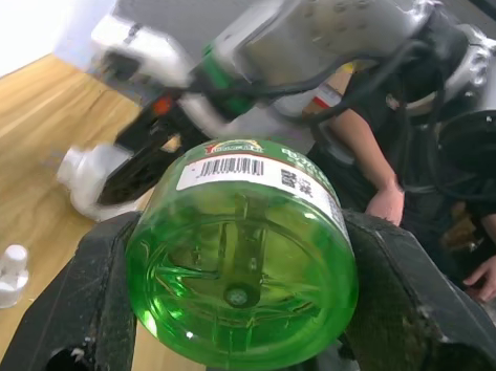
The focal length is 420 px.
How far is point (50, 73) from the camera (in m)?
0.510
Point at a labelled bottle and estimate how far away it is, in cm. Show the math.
Position in the image: (241, 254)
Edges: (127, 262), (352, 249)
Size in the image = sqrt((352 - 127)^2 + (262 - 249)^2) = 225 px
Real size: about 4.3 cm
Distance = focal length * real size / size in the image = 420 * 4.3 / 225 = 8.0 cm
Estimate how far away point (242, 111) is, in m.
0.281
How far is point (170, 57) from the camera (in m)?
0.270
